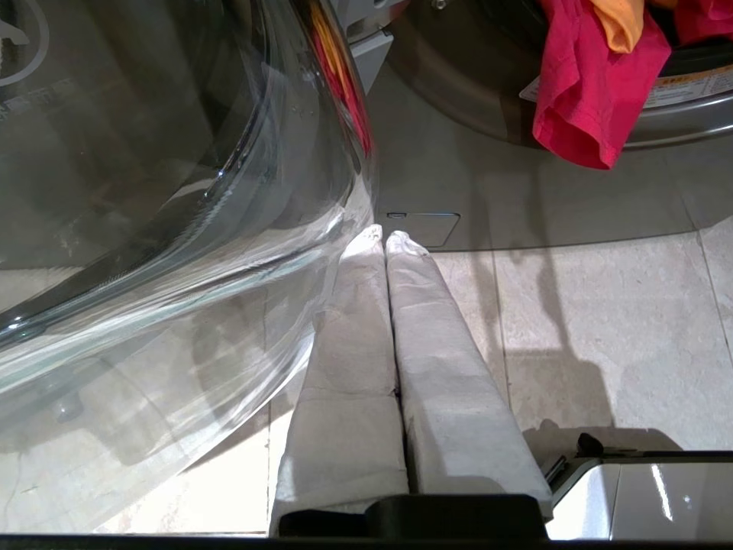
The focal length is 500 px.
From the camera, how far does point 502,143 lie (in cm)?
46.8

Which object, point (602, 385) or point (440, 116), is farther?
point (602, 385)

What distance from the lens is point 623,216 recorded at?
68.3cm

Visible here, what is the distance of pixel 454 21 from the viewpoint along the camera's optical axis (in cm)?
36.6

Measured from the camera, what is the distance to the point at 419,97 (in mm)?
395

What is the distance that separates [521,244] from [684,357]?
0.29m

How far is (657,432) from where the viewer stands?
70.7 cm

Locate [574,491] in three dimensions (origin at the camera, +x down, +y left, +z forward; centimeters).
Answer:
(18.4, -17.5, 42.2)

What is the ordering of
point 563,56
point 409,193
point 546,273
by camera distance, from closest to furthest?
point 563,56
point 409,193
point 546,273

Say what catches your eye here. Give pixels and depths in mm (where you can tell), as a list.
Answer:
- glass door [79,192]
- seal [516,23]: 377 mm

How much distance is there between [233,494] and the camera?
65.6cm

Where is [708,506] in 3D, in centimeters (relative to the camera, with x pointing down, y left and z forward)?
(19.8, -29.0, 42.9)

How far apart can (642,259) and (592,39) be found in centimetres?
51.3

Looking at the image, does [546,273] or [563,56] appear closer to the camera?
[563,56]

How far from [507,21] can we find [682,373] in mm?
608

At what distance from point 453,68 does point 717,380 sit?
640mm

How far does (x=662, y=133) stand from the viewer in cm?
48.5

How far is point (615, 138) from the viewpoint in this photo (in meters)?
0.43
